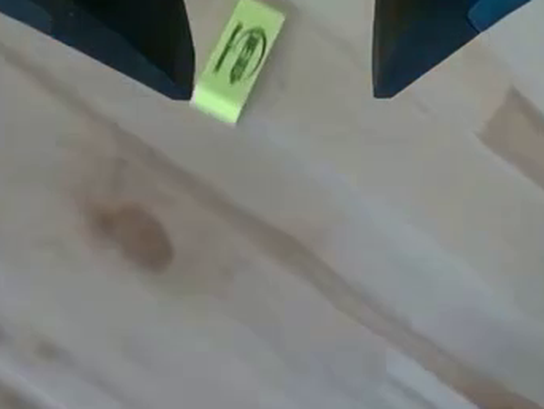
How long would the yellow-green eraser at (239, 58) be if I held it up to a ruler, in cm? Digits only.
5.1

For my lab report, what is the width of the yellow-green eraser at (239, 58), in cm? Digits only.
2.0

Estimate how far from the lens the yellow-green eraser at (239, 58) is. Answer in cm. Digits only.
20.9

